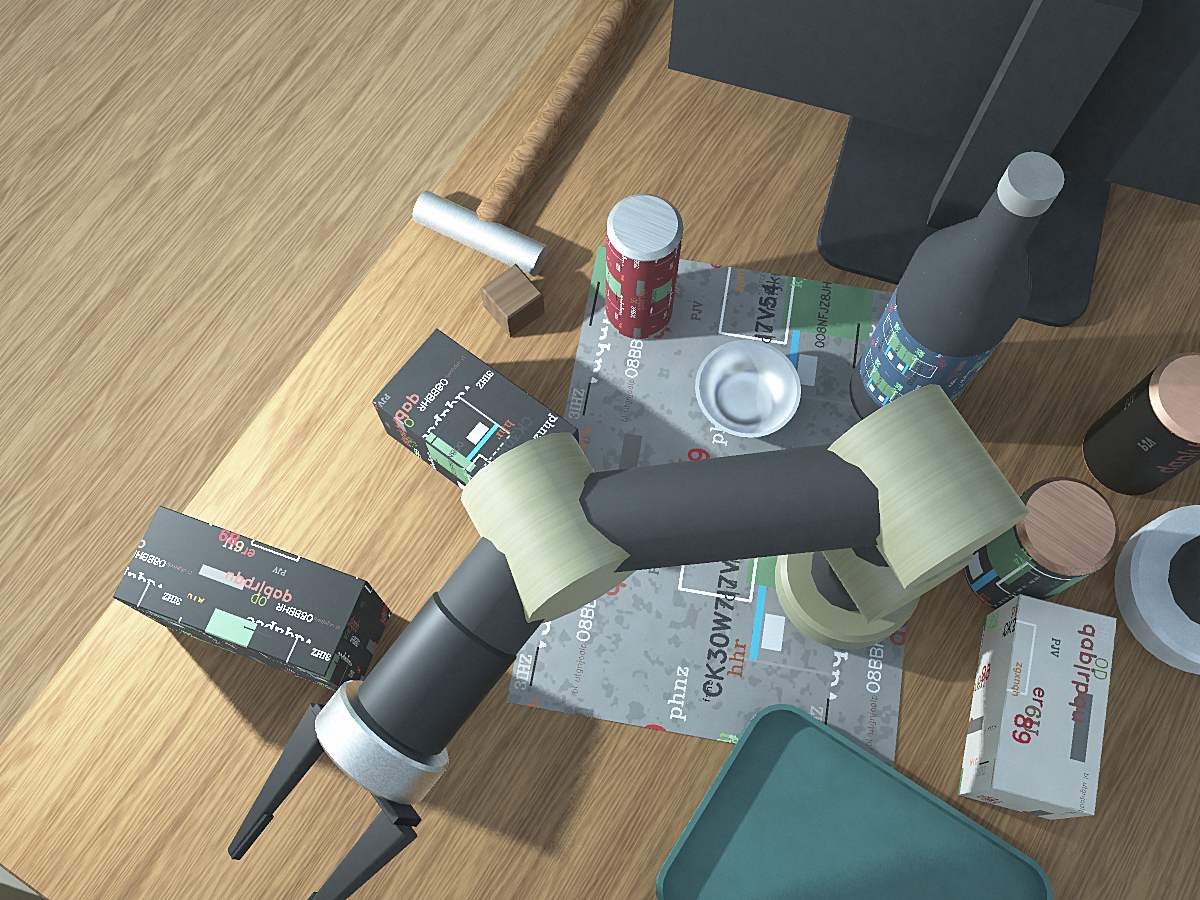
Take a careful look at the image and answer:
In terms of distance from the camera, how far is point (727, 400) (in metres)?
0.90

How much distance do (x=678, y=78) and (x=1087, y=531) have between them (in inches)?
20.29

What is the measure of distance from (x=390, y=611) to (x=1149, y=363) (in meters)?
0.61

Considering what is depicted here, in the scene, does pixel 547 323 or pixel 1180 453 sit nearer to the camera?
pixel 1180 453

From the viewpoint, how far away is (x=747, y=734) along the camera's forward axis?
0.80 meters

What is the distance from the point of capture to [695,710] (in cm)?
82.4

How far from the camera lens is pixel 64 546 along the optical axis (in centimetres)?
151.0

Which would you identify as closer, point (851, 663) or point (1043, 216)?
point (851, 663)

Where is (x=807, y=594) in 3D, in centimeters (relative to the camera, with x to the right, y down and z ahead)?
(14.5, 10.1, 81.7)

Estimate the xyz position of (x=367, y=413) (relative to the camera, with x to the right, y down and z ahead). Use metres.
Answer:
(-0.179, -0.028, 0.900)

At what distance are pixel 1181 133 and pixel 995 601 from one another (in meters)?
0.35

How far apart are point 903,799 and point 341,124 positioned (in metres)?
1.31

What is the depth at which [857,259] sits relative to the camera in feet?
3.07

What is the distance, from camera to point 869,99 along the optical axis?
86.7cm

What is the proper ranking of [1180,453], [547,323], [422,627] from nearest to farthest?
[422,627] → [1180,453] → [547,323]

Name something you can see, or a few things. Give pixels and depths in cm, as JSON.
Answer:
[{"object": "box", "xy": [460, 410], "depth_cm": 82.8}]

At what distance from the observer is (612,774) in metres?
0.81

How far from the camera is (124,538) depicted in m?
1.51
